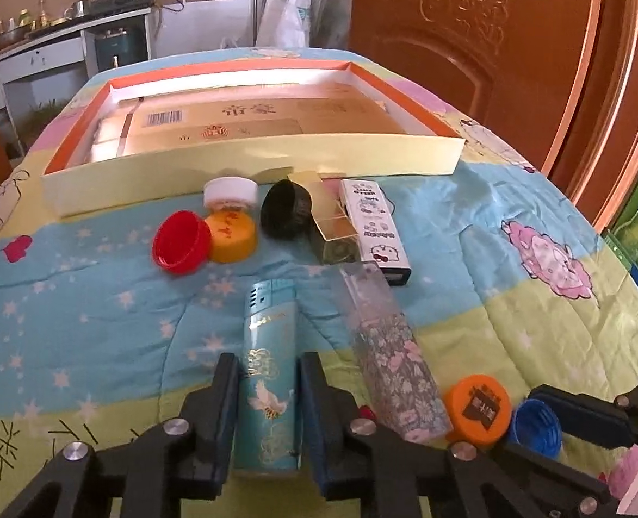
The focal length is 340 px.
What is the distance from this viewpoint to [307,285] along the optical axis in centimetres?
15.7

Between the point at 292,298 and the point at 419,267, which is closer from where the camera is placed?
the point at 292,298

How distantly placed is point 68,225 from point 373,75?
0.34m

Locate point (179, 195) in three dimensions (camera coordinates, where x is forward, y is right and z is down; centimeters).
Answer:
(19.3, -8.6, -4.1)

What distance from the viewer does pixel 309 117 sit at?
286 mm

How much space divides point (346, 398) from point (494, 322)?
0.10 metres

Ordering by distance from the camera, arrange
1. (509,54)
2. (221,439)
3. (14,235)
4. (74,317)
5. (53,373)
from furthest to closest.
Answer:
(509,54)
(14,235)
(74,317)
(53,373)
(221,439)

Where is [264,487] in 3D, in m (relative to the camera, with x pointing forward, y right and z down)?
(0.093, -0.016, 0.077)

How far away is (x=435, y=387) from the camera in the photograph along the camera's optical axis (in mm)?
109

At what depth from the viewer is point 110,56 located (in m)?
1.23

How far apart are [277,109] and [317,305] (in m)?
0.22

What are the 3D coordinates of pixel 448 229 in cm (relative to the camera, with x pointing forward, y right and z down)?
(20.2, 8.3, -1.9)

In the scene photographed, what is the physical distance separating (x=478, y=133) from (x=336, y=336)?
1.127 feet

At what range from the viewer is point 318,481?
0.221ft

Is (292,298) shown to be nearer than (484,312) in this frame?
Yes

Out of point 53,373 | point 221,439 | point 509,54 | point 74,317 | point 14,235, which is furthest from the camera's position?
point 509,54

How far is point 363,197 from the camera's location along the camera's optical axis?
197mm

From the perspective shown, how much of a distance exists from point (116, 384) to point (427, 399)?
4.63 inches

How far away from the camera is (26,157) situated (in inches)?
8.59

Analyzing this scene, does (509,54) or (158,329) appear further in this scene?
(509,54)

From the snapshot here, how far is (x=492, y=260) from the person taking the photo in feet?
0.62

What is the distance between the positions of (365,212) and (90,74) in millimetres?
1777

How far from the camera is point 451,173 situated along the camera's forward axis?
25.5 cm
